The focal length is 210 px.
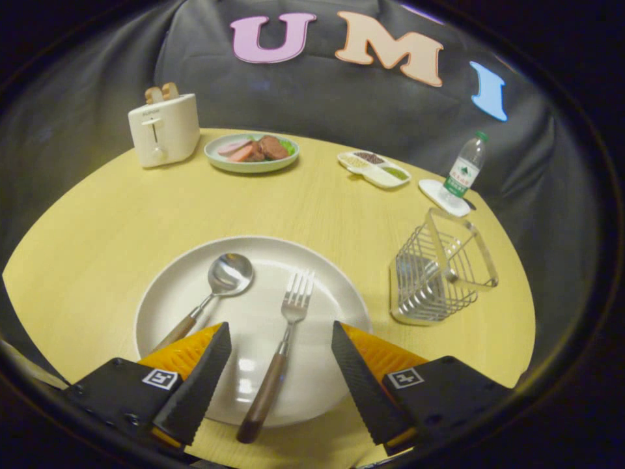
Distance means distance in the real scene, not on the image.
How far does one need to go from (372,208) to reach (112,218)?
1.519ft

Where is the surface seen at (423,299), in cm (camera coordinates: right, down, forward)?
(11.0, 7.0, 17.8)

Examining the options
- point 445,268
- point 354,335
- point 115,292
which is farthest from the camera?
point 115,292

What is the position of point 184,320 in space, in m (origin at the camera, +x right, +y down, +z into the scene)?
(-0.111, 0.087, 0.149)

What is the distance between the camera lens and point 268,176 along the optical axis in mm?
386

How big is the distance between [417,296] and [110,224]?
45.2 cm

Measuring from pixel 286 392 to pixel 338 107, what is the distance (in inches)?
29.13

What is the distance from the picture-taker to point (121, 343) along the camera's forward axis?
0.409 ft

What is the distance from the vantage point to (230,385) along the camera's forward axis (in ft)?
0.43

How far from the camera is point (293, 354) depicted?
0.17 metres

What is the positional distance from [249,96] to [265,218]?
22.61 inches

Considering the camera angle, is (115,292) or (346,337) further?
(115,292)

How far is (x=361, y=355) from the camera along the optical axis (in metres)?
0.10

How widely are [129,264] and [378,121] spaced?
2.385 feet

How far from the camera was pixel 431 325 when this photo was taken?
210 millimetres

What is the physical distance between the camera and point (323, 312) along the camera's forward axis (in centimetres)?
20.1

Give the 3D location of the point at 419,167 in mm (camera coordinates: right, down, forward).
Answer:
(369, -261, 628)

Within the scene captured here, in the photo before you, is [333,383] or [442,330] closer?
[333,383]

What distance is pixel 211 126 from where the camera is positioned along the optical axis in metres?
0.64

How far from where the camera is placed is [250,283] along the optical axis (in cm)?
21.2

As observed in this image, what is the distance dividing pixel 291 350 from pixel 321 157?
1.549 ft

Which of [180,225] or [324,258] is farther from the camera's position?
[180,225]

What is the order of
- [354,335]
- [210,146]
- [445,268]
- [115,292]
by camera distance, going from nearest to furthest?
[354,335], [445,268], [115,292], [210,146]
